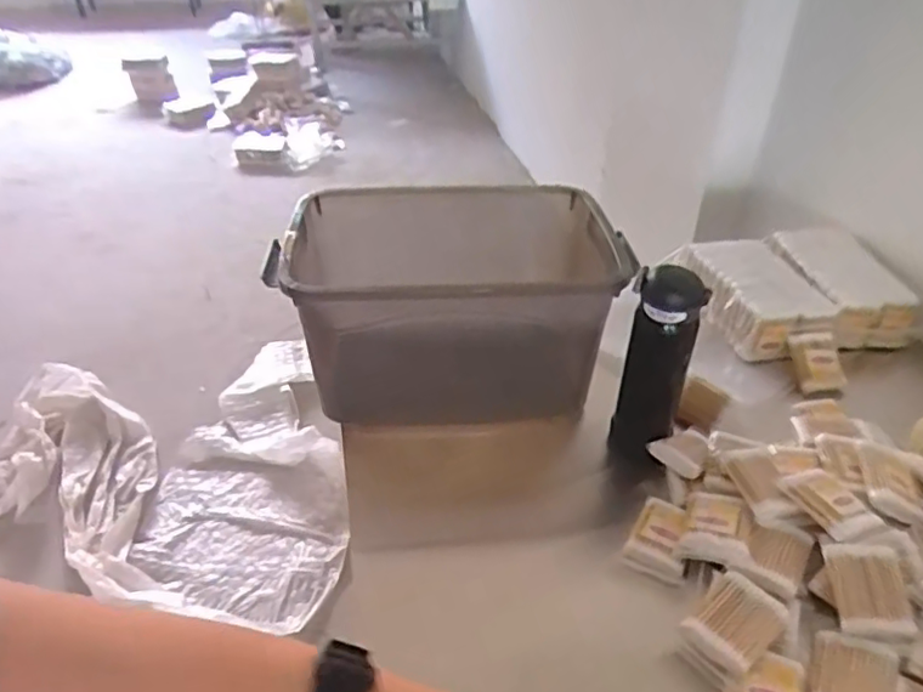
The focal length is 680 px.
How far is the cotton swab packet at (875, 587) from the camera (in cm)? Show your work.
Edges: (856, 543), (882, 641)
Physical size: about 8.6 cm
Size in pixels = sqrt((882 - 856)^2 + (641 - 543)^2) = 101 px
Depth = focal length * physical size / size in pixels = 680 * 8.6 / 101 = 57.9 cm
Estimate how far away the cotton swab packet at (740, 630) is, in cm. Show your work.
Edges: (763, 590), (699, 672)
Physical size: about 8.8 cm
Size in pixels = sqrt((763 - 699)^2 + (672 - 590)^2) = 104 px
Depth = focal length * physical size / size in pixels = 680 * 8.8 / 104 = 57.5 cm
